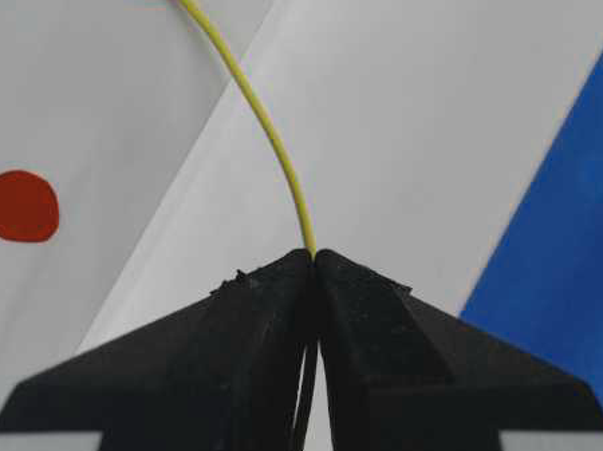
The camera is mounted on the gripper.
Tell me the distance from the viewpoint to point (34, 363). 7.4 inches.
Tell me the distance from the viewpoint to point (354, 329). 4.0 inches.
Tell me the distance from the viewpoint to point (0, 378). 7.3 inches.
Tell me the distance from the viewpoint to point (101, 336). 8.3 inches.
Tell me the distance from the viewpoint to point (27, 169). 7.1 inches.
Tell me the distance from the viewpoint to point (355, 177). 8.6 inches.
